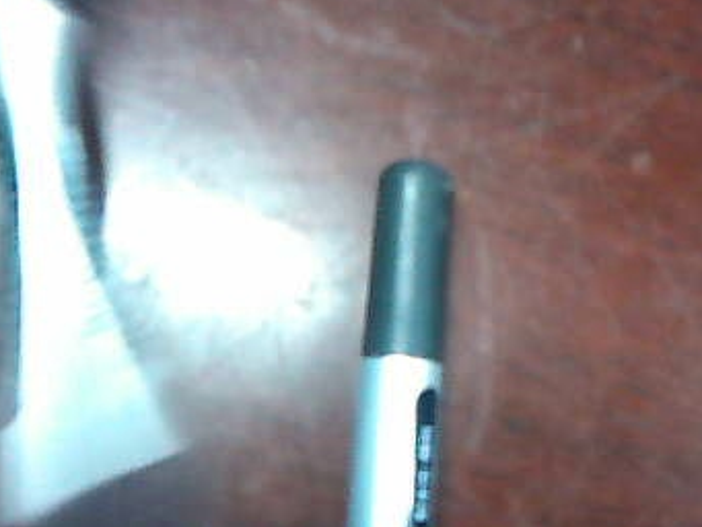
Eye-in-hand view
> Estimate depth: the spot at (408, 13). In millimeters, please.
128 millimeters.
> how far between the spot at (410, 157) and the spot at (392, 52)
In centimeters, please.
1.5 centimeters.
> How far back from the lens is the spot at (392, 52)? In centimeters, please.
12.6 centimeters.
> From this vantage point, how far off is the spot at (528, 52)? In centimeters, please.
12.8 centimeters.
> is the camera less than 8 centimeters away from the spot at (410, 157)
No.
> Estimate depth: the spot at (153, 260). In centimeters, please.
11.8 centimeters.
